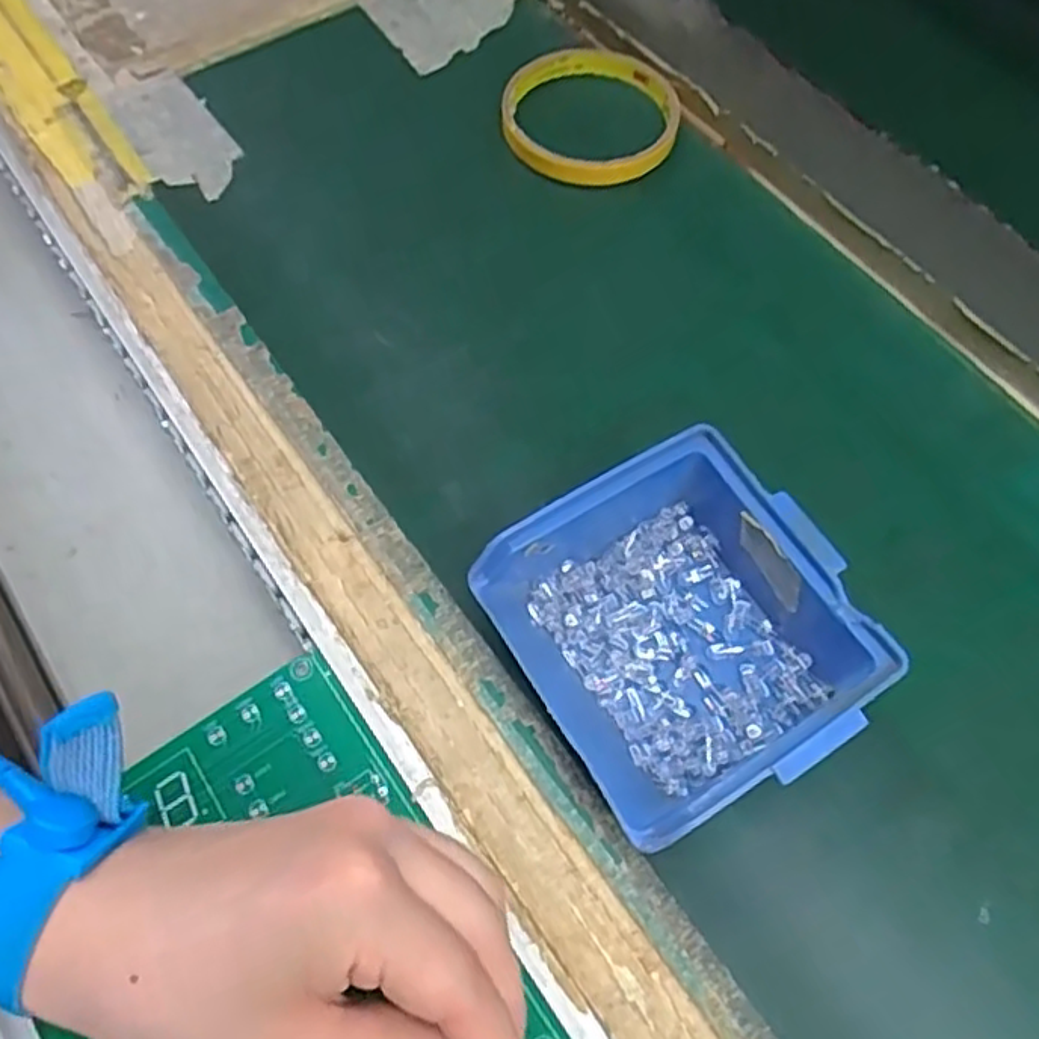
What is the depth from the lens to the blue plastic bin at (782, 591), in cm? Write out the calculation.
Edges: (595, 479), (791, 782)
Actual size across the view ≈ 11.6 cm
Size in the image = √((791 - 595)² + (782 - 479)²) = 361 px
Focal length ≈ 850 px
Distance from the camera = focal length · actual size / size in the image = 850 · 11.6 / 361 = 27.3 cm
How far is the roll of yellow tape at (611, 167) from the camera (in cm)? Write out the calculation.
Edges: (500, 117), (680, 117)
Actual size across the view ≈ 8.7 cm
Size in the image = 680 - 500 = 180 px
Distance from the camera = focal length · actual size / size in the image = 850 · 8.7 / 180 = 41.1 cm
